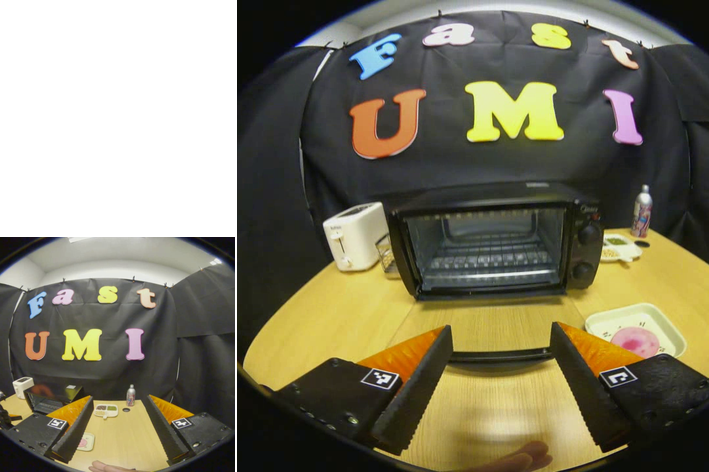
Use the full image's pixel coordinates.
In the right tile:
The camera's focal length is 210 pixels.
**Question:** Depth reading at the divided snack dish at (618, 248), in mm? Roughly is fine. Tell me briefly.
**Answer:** 406 millimetres.

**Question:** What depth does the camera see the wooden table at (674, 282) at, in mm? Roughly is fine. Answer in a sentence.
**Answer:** That's 259 millimetres.

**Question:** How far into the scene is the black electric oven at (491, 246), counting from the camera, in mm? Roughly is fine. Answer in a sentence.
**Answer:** I'd say 455 millimetres.

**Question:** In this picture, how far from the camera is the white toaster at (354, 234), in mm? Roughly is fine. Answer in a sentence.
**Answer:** The white toaster at (354, 234) sits about 434 millimetres away.

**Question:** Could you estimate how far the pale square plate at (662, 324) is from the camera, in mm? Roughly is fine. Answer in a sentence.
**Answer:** I'd estimate 178 millimetres.

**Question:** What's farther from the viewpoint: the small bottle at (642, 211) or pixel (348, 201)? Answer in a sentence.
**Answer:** Pixel (348, 201), it's more distant.

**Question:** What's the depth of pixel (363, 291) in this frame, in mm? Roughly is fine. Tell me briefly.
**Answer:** Depth: 384 millimetres.

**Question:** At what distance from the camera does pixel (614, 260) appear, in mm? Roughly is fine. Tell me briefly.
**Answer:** 376 millimetres.

